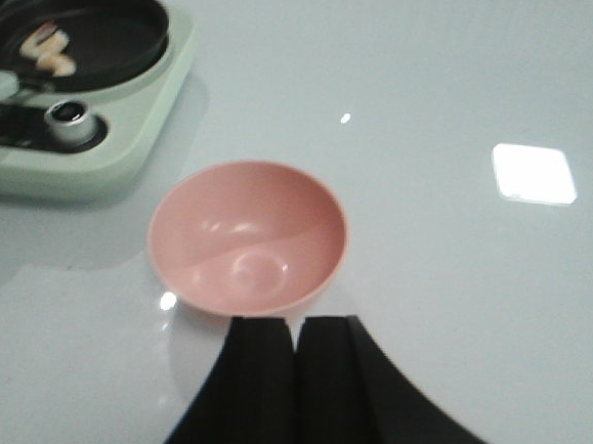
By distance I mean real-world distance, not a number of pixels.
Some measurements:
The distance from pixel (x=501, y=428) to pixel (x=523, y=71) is forty-four centimetres.
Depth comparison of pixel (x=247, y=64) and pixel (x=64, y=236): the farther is pixel (x=247, y=64).
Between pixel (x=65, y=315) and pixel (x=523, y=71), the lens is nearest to pixel (x=65, y=315).
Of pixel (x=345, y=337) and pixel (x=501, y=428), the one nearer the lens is pixel (x=345, y=337).
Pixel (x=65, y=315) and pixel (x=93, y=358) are four centimetres apart.
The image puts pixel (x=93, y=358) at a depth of thirty-three centimetres.
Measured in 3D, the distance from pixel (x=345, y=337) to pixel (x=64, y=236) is thirty-six centimetres.
